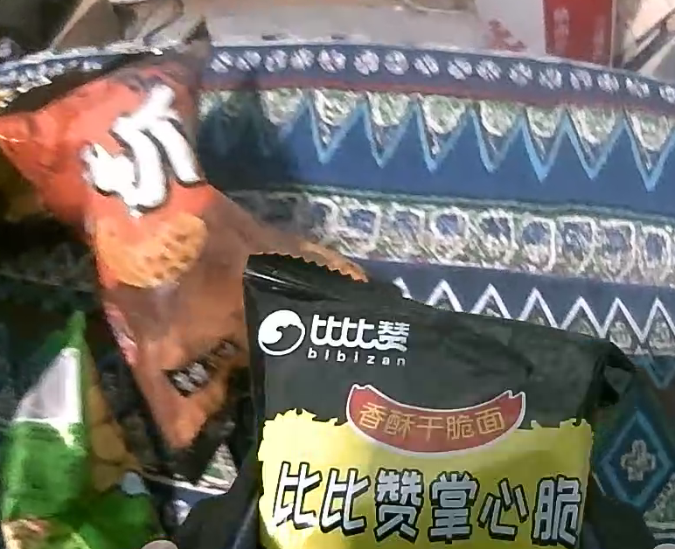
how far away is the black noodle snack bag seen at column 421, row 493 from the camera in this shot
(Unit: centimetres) 8.7
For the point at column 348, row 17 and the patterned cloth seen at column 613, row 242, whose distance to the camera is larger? point at column 348, row 17
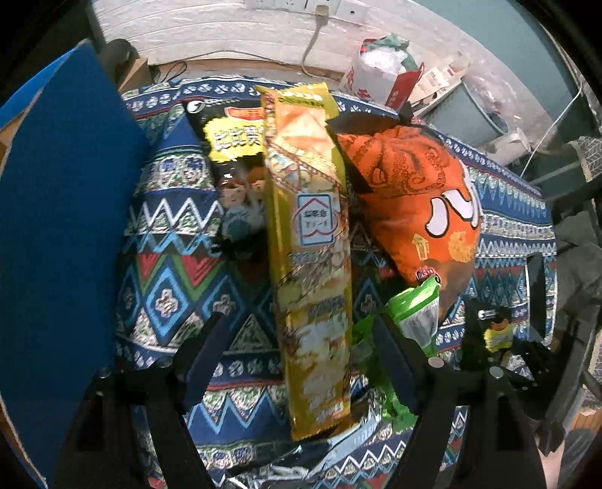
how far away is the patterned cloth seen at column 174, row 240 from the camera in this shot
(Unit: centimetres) 12.6
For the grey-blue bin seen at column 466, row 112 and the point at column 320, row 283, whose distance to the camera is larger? grey-blue bin seen at column 466, row 112
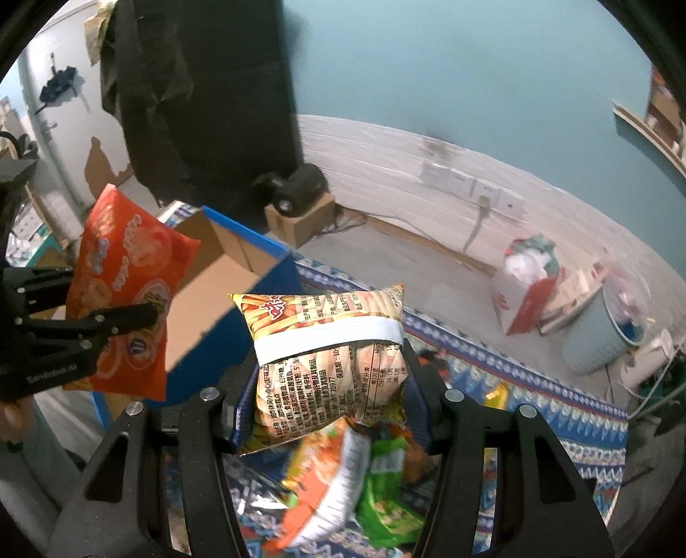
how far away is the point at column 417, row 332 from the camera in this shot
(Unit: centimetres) 33.4
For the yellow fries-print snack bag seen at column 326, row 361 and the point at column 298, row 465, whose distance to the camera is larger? point at column 298, row 465
